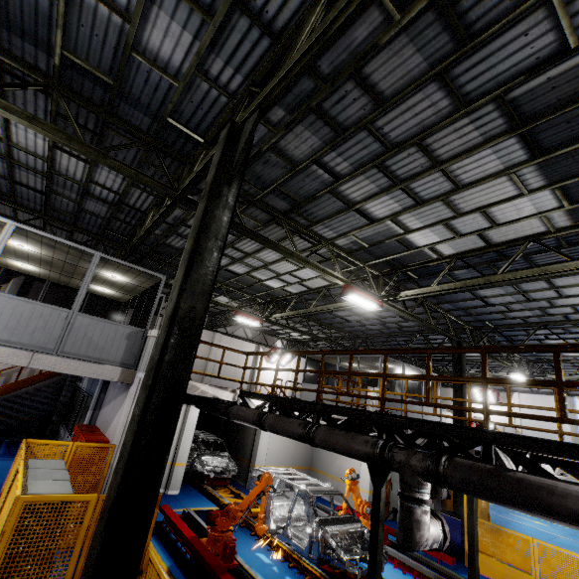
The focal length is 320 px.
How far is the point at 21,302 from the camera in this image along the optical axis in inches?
317

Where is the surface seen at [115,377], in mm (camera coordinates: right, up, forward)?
(-4891, -2484, 9008)

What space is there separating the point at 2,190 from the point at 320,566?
15.2 metres

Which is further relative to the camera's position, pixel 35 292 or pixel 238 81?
pixel 35 292

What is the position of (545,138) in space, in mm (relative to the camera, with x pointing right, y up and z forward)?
(4576, 2697, 5617)

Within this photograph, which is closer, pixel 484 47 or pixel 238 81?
pixel 484 47

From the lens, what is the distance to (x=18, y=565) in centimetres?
449

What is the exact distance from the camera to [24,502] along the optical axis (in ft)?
14.6

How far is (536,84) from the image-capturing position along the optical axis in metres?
4.80

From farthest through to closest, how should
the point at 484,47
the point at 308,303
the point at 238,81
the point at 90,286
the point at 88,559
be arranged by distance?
the point at 308,303 → the point at 90,286 → the point at 238,81 → the point at 484,47 → the point at 88,559

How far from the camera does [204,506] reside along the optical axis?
11.9 meters

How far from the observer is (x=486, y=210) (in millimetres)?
7664

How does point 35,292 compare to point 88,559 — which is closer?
point 88,559

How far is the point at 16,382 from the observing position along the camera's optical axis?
16269 millimetres

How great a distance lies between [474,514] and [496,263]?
700cm

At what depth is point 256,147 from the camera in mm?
7022

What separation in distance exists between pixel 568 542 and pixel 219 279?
21.5 meters

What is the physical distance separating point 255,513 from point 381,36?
1393 centimetres

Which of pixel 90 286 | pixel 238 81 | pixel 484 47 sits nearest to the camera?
pixel 484 47

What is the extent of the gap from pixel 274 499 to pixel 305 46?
40.5 feet

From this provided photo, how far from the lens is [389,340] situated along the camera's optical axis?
2172 cm

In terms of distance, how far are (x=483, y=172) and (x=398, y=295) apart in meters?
5.07

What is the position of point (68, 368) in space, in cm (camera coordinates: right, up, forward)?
(-579, -207, 838)
